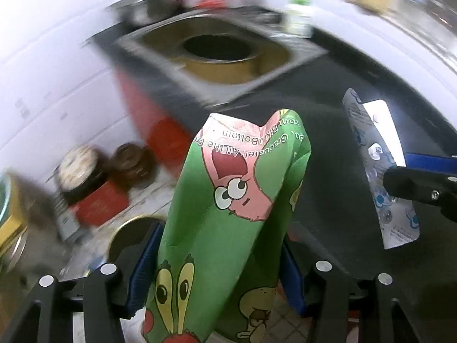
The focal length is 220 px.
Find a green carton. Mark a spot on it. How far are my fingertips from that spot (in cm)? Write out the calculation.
Where the fingertips would meet: pixel (213, 227), depth ≈ 13.1 cm
Green carton: pixel (231, 224), depth ≈ 8.7 cm
Ahead = object depth - fingertip depth = 8.7 - 13.1 = -4.4 cm
Right of the fingertips ≈ 0.7 cm
Down from the fingertips ≈ -1.3 cm
Distance = √(ahead² + right² + down²) = √((-4.4)² + 0.7² + (-1.3)²) = 4.6 cm
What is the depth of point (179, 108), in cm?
38.3
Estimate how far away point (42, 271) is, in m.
0.745
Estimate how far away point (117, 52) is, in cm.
53.5
